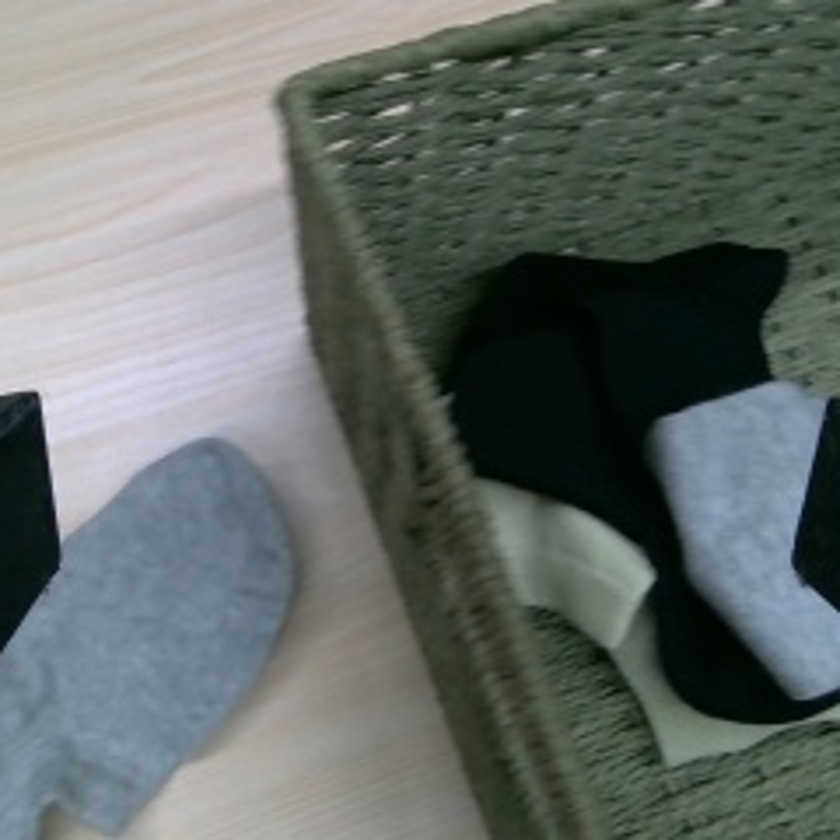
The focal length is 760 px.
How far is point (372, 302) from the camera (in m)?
0.145
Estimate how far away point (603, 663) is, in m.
0.237
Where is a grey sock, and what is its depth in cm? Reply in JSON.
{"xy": [733, 449], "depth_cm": 20.0}
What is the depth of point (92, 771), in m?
0.229
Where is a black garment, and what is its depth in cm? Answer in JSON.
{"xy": [607, 341], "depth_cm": 22.7}
